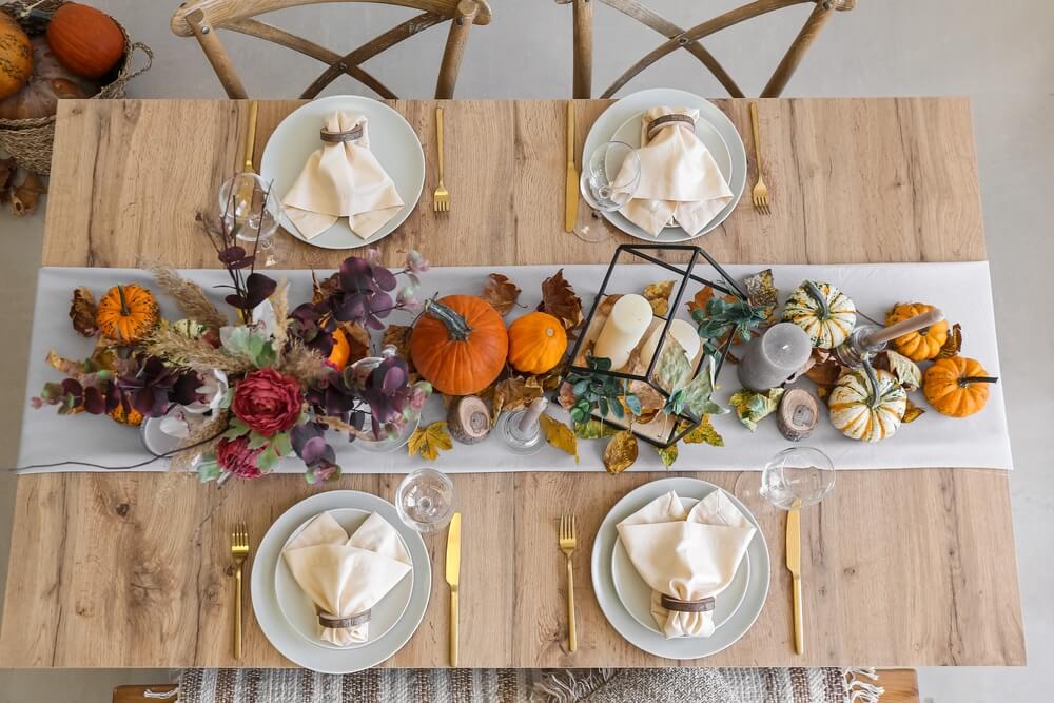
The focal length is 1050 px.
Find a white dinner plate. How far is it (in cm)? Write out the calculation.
Location: (647, 632)
Edge pixels: (605, 516), (742, 635)
Apparent size = √((742 − 605)² + (635 − 516)²) = 181 px
Actual size ≈ 26.9 cm
Distance = focal length × actual size / apparent size = 1050 × 26.9 / 181 = 156.0 cm
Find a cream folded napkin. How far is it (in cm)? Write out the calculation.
Location: (686, 557)
Edge pixels: (677, 636), (697, 503)
Apparent size = √((697 − 677)² + (636 − 503)²) = 134 px
Actual size ≈ 19.9 cm
Distance = focal length × actual size / apparent size = 1050 × 19.9 / 134 = 155.9 cm
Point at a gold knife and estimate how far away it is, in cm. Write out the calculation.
Location: (453, 581)
Edge pixels: (453, 665), (455, 512)
Apparent size = √((455 − 453)² + (665 − 512)²) = 153 px
Actual size ≈ 22.9 cm
Distance = focal length × actual size / apparent size = 1050 × 22.9 / 153 = 157.2 cm
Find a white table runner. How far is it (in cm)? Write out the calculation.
Location: (490, 453)
Edge pixels: (33, 379), (992, 372)
Apparent size = √((992 − 33)² + (379 − 372)²) = 959 px
Actual size ≈ 148.0 cm
Distance = focal length × actual size / apparent size = 1050 × 148.0 / 959 = 162.0 cm
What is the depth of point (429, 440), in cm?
158.8
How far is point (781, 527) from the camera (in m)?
1.592
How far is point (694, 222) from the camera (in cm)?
168.1
